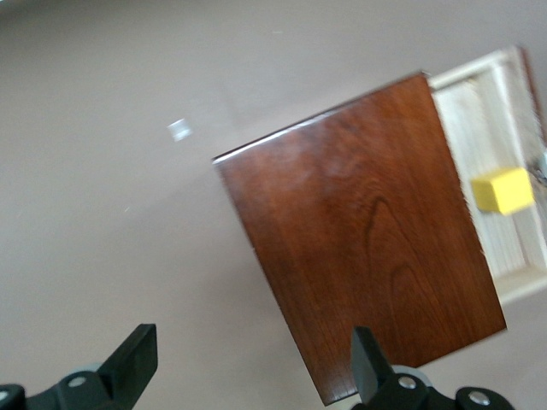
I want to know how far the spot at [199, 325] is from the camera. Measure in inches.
24.2 in
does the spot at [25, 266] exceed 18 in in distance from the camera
Yes
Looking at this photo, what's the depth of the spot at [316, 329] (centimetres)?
40.1 cm
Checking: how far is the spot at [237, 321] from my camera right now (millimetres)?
617 mm
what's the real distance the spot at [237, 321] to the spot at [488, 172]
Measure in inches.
19.1 in
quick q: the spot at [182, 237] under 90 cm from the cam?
Yes
